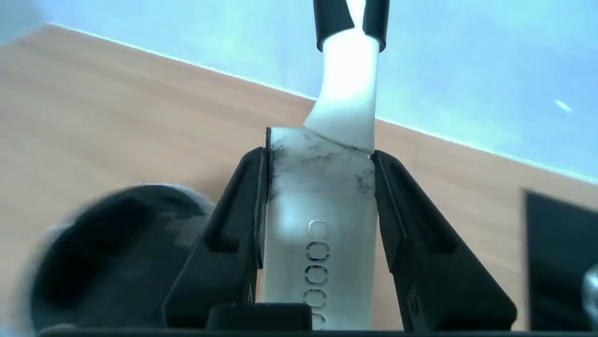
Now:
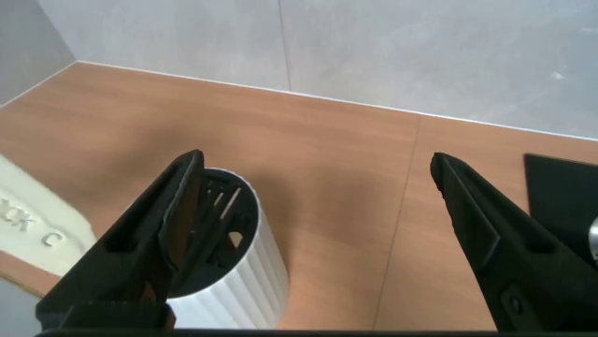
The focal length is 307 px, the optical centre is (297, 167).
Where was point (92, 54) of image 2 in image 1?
[67, 18]
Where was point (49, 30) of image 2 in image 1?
out of view
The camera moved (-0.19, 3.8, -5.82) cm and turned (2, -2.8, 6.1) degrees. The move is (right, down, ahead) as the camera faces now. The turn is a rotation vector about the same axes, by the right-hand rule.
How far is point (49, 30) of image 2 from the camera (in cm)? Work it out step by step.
In image 1: out of view, so can't triangulate
Depth ≈ 92.9 cm
